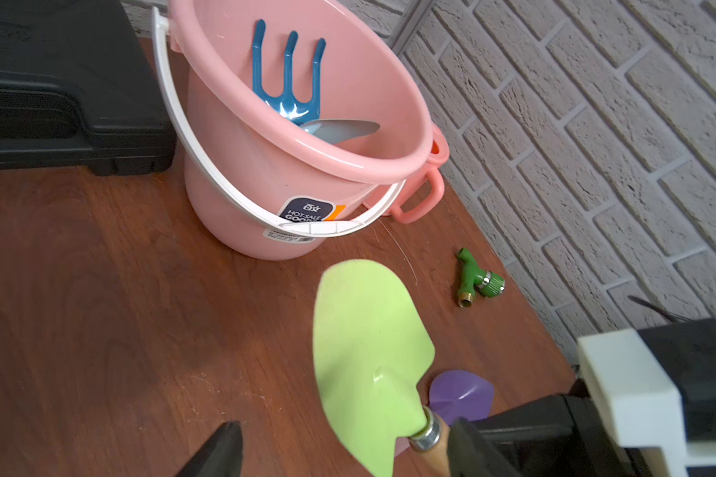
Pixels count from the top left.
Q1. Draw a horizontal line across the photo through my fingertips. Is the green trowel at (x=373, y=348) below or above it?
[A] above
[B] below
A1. A

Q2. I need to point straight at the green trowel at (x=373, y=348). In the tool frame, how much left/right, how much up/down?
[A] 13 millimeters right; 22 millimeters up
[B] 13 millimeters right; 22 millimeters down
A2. B

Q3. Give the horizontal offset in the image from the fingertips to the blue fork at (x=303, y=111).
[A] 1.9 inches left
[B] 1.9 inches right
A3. A

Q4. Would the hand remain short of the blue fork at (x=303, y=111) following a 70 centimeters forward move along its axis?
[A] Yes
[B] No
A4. B

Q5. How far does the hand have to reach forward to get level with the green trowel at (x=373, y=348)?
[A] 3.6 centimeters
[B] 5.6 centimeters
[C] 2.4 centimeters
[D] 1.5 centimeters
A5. B

